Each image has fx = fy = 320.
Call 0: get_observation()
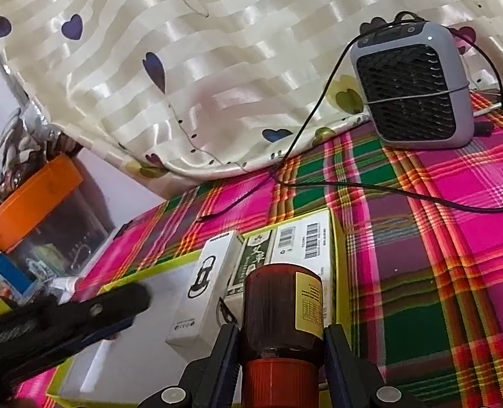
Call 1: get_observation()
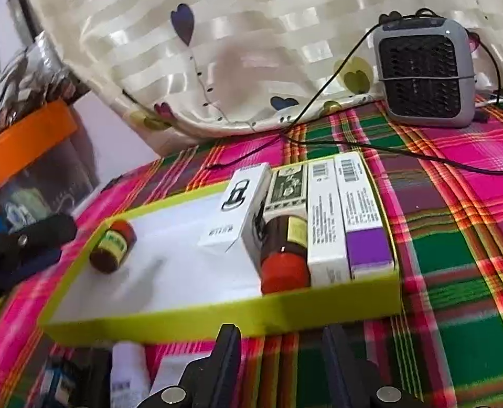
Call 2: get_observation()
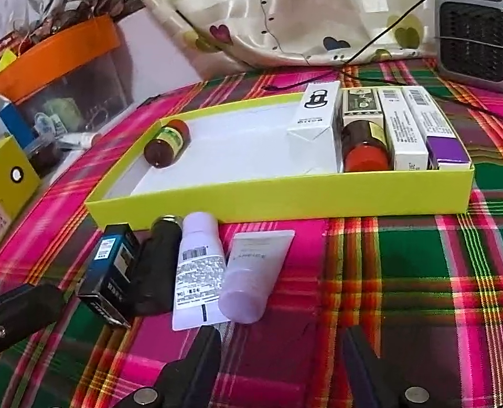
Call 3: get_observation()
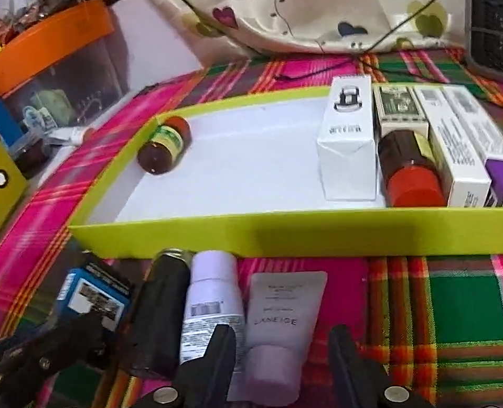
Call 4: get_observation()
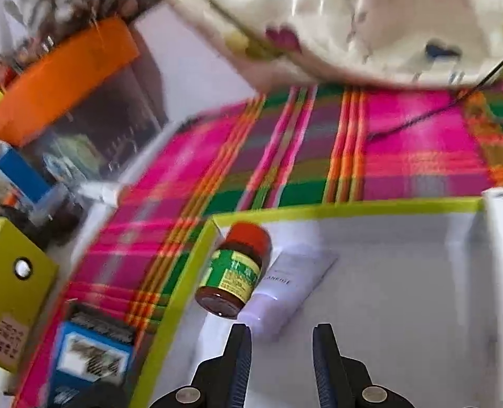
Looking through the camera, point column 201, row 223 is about 27.8 cm away.
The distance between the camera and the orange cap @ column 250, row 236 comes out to 19.8 cm.
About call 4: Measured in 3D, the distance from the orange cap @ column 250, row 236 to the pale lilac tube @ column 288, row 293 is 4.6 cm.
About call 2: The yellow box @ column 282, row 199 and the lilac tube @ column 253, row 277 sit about 6.1 cm from each other.
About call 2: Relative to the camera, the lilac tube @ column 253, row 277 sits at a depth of 14.9 cm.
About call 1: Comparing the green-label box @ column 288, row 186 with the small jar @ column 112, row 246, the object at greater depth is the small jar.
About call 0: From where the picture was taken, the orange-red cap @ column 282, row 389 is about 9.1 cm away.
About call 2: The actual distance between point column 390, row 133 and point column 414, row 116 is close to 3.4 cm.
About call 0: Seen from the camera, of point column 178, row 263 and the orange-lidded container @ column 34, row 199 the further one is the orange-lidded container @ column 34, row 199.
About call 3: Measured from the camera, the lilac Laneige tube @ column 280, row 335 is 11.4 cm away.
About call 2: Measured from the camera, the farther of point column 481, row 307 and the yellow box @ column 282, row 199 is the yellow box @ column 282, row 199.
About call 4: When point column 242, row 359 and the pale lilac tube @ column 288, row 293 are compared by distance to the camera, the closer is point column 242, row 359.
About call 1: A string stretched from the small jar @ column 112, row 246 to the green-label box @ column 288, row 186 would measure 18.0 cm.
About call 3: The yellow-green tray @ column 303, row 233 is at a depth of 15.0 cm.
